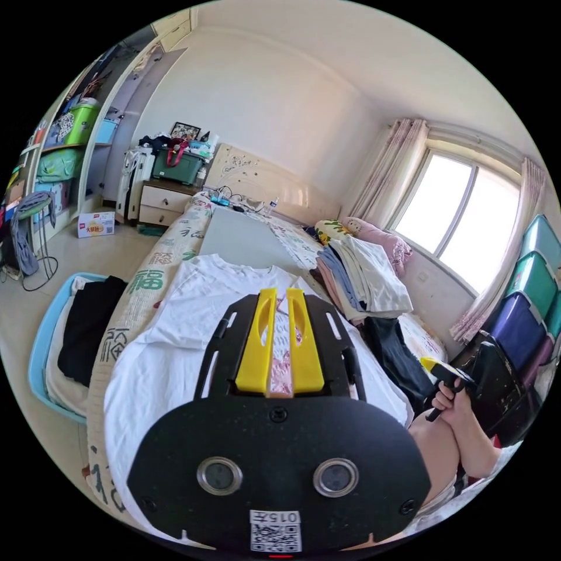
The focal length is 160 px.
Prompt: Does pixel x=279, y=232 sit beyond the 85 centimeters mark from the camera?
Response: Yes.

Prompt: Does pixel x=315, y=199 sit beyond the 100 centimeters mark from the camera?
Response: Yes.

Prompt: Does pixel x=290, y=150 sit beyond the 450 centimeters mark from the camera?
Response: No.

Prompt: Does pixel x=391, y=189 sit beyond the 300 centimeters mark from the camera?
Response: No.

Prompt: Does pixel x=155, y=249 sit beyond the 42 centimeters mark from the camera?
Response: Yes.

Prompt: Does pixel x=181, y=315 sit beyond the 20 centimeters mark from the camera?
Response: Yes.

